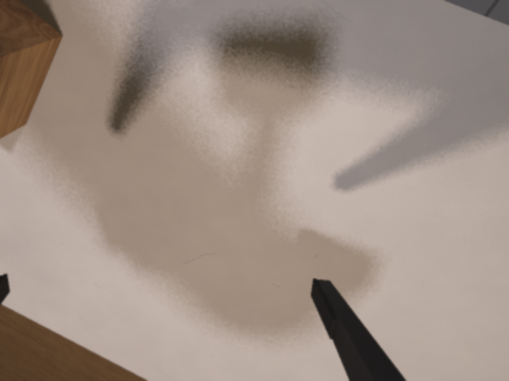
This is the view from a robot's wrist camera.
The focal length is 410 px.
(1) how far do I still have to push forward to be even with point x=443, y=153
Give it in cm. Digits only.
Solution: 3.1
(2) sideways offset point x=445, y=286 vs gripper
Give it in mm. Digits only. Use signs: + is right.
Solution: 125
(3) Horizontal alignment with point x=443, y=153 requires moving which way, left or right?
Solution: right
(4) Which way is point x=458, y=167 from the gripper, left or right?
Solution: right
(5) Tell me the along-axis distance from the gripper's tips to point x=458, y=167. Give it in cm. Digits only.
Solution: 3.0
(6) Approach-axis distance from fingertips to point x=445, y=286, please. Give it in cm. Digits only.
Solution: 3.8
